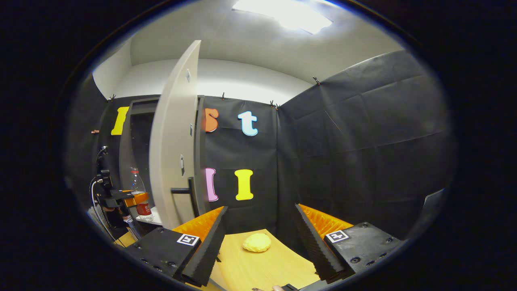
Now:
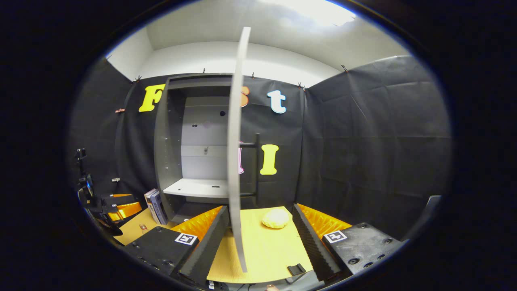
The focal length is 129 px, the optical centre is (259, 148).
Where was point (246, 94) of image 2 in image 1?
[215, 117]
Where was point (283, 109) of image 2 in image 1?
[255, 131]
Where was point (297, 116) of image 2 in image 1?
[270, 137]
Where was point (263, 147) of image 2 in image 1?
[236, 172]
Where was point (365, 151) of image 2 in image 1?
[345, 167]
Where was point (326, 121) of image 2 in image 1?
[300, 140]
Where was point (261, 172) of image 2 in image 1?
[237, 198]
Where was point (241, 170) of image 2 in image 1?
[215, 197]
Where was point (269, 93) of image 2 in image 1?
[239, 115]
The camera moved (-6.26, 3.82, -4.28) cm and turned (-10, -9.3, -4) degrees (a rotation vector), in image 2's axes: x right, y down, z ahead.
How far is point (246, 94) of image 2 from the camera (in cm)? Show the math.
Same point in image 1: (215, 117)
Lens distortion: too large to triangulate
Depth ≈ 107.9 cm
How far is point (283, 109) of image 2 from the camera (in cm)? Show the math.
Same point in image 1: (255, 131)
Lens distortion: too large to triangulate
Depth ≈ 117.8 cm
